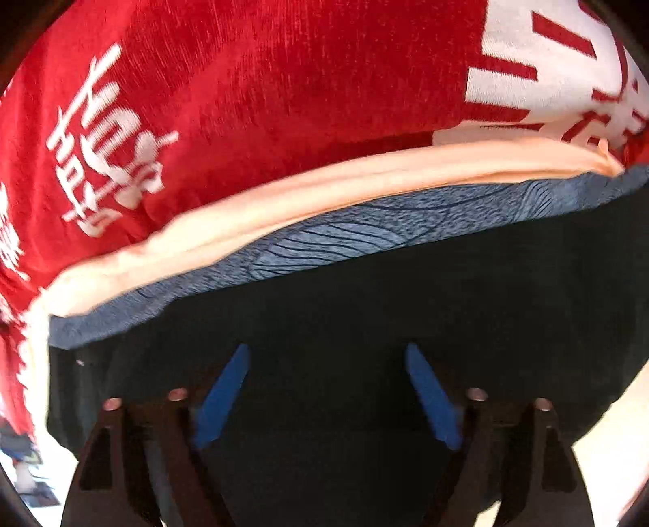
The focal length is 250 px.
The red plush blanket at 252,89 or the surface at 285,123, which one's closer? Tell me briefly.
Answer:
The red plush blanket at 252,89.
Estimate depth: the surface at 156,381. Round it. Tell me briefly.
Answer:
The camera is 12 cm from the surface at 156,381.
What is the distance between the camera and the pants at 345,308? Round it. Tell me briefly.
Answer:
Roughly 12 cm.
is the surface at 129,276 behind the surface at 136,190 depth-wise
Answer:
Yes.
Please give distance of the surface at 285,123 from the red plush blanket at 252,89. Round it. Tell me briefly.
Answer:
Roughly 3 cm in a straight line.
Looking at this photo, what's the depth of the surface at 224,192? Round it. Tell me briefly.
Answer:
The camera is 18 cm from the surface at 224,192.
